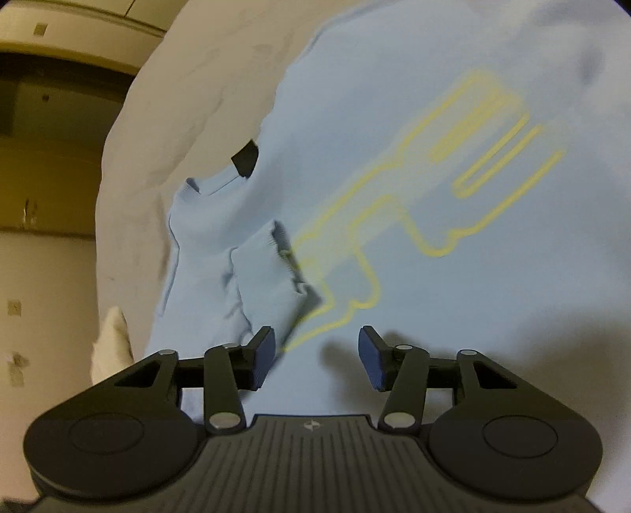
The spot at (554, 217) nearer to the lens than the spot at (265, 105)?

Yes

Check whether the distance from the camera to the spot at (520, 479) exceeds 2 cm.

Yes

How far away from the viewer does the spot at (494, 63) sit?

Approximately 12.8 cm

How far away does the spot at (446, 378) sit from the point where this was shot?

Approximately 8.6 cm

